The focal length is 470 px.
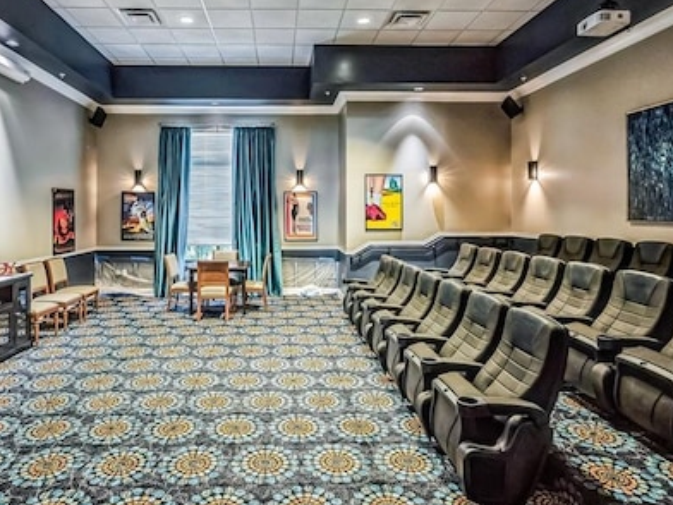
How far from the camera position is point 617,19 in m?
4.01

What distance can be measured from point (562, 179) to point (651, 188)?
5.34 ft

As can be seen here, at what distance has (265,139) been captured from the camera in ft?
27.5

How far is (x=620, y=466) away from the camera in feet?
9.87

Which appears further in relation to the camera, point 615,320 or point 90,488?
point 615,320

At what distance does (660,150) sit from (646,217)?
2.33ft

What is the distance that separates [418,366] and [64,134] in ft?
21.6

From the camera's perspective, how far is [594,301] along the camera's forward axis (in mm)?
4455

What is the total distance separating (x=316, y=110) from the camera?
8493mm

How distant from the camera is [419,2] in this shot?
5.29 m

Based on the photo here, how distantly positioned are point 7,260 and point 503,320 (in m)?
5.72

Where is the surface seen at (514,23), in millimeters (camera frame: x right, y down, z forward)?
(2261, -2990, 6097)

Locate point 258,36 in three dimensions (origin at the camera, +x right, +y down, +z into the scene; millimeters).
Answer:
(-1100, -3004, 6151)

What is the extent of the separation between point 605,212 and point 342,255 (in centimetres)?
391

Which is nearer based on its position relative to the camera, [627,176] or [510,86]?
[627,176]

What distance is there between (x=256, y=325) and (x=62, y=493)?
12.6 feet

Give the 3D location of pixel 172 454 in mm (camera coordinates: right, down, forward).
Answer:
(-1053, 1261, 2983)

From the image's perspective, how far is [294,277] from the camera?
883cm

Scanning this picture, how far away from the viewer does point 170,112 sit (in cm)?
817

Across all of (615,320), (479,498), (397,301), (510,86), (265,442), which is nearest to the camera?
(479,498)

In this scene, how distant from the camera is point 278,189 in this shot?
8603 mm

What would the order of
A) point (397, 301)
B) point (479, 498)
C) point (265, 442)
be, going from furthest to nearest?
point (397, 301), point (265, 442), point (479, 498)
